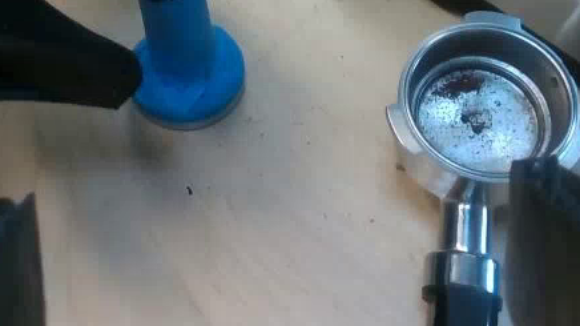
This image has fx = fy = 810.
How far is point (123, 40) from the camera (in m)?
0.37
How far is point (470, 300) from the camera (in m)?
0.26
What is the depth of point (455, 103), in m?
0.29
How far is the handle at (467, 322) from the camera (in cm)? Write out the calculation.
True size ≈ 2.1 cm
Edges: (429, 322), (496, 322)
Apparent size = 496 - 429 = 67 px
Depth = focal length * true size / apparent size = 810 * 2.1 / 67 = 25.4 cm
